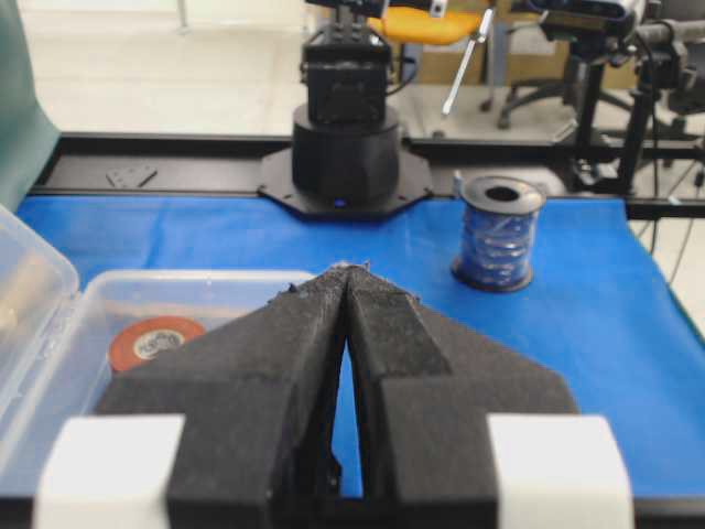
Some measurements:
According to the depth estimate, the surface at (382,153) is 0.695 meters from the camera.
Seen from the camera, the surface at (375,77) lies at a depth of 0.657 meters.
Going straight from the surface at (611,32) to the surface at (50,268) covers 0.579 meters.
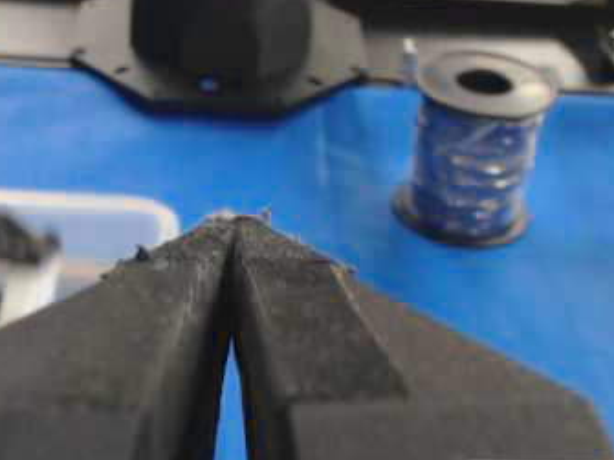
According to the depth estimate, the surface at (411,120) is 0.699 meters from the camera.
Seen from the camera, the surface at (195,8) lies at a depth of 0.676 meters.
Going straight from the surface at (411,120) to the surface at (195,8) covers 0.144 meters.
